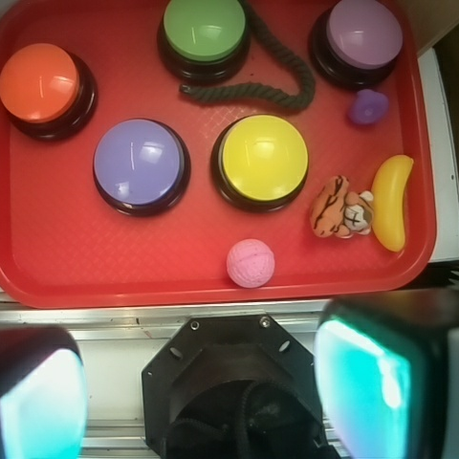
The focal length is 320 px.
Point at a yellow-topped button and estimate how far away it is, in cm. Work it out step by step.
Pixel: (259, 161)
Opposite edges: (253, 116), (275, 199)
Size in pixels = √((275 - 253)² + (199 - 116)²) = 86 px
Physical size ≈ 7.1 cm
Distance from the camera = focal length × physical size / size in pixels = 320 × 7.1 / 86 = 26.4 cm
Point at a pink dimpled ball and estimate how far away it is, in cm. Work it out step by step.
Pixel: (250, 262)
Opposite edges: (250, 239), (250, 288)
Size in pixels = 288 - 239 = 49 px
Physical size ≈ 4.0 cm
Distance from the camera = focal length × physical size / size in pixels = 320 × 4.0 / 49 = 26.1 cm
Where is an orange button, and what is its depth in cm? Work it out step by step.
Pixel: (40, 84)
Opposite edges: (10, 112), (68, 54)
Size in pixels = √((68 - 10)² + (112 - 54)²) = 82 px
Physical size ≈ 7.1 cm
Distance from the camera = focal length × physical size / size in pixels = 320 × 7.1 / 82 = 27.7 cm
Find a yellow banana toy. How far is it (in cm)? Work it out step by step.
Pixel: (392, 202)
Opposite edges: (385, 247), (394, 156)
Size in pixels = √((394 - 385)² + (247 - 156)²) = 91 px
Physical size ≈ 8.3 cm
Distance from the camera = focal length × physical size / size in pixels = 320 × 8.3 / 91 = 29.2 cm
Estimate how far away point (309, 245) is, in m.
0.288
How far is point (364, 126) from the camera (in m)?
0.294
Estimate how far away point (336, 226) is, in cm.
26.4
